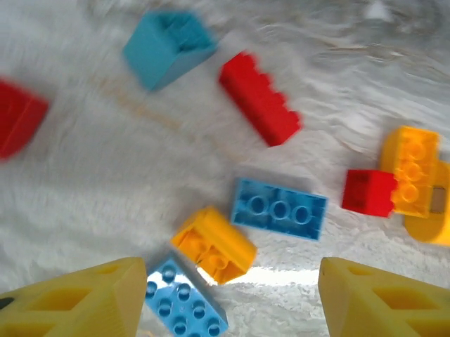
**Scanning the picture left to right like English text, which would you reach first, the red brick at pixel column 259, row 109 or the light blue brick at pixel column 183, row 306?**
The light blue brick

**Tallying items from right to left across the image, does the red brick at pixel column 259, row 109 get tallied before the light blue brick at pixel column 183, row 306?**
Yes

